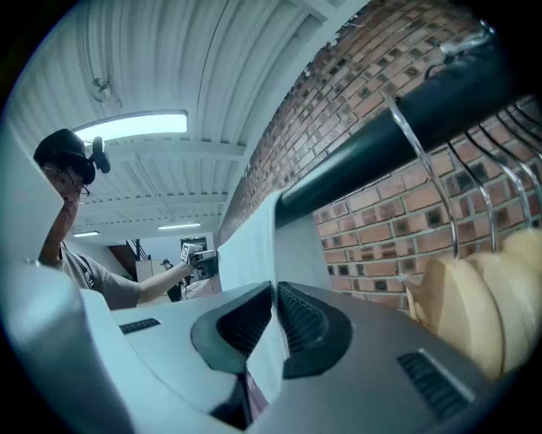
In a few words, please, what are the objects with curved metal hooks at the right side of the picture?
Clothes hangers
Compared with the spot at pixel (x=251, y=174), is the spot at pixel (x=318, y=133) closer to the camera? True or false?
true
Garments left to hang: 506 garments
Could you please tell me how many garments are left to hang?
There are 506 garments left to hang.
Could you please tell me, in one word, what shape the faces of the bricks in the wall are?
Rectangular
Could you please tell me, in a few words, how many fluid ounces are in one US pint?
16 US fluid ounces
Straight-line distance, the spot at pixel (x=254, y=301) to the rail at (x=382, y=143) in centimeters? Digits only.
11.5
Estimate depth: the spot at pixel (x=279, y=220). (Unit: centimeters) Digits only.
12.3
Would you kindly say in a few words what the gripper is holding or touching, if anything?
A piece of white cloth
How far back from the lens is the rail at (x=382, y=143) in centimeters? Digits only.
3.8
